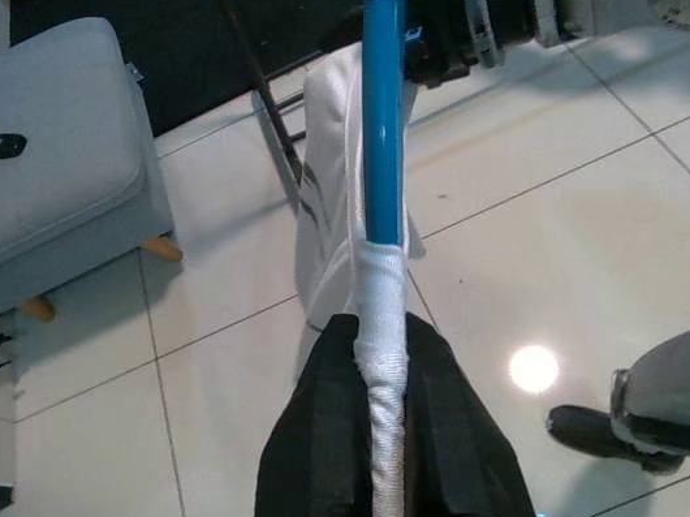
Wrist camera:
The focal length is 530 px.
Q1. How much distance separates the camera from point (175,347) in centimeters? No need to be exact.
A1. roughly 106 cm

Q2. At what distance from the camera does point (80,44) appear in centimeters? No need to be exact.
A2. roughly 104 cm

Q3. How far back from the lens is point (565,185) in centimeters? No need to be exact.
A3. roughly 106 cm

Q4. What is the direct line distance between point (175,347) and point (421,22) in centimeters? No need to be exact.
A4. roughly 90 cm

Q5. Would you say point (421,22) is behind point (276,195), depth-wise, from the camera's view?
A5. no

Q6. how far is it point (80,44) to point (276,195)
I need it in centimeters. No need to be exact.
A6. roughly 50 cm

